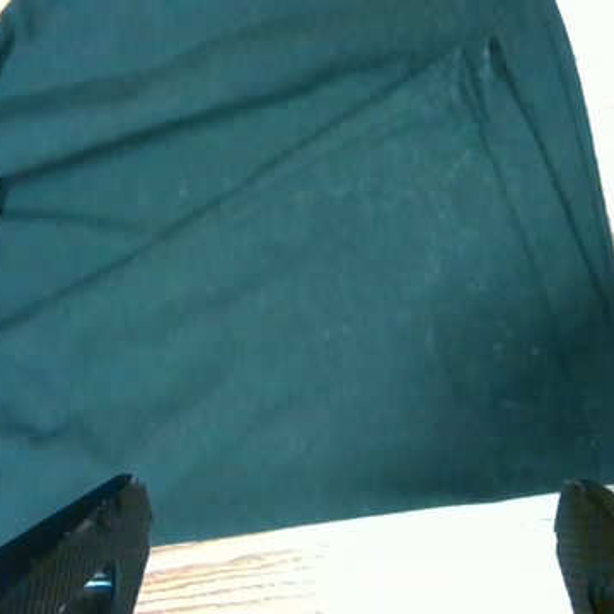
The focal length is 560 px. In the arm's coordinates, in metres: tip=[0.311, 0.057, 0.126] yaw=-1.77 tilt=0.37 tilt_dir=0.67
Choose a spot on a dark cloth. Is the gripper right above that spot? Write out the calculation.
Dark cloth: pixel (229, 275)
Where the gripper would land: (451, 329)
Gap right in the picture ≈ -0.101 m
Gap up in the picture ≈ 0.017 m
Picture right, in the arm's axes = (cos(yaw), sin(yaw)) = (cos(-1.77), sin(-1.77)) = (-0.198, -0.980)
Picture up, in the arm's axes = (-sin(yaw), cos(yaw)) = (0.980, -0.198)
Move = gap right × picture right + gap up × picture up = -0.101 × (-0.198, -0.980) + 0.017 × (0.980, -0.198) = (0.037, 0.096) m
Target = tip + move = (0.311, 0.057) + (0.037, 0.096) = (0.348, 0.153) m
Distance to move = √(0.037² + 0.096²) = 0.103 m
Lined up (within 0.02 m)? 0.103 ≥ 0.02, so no
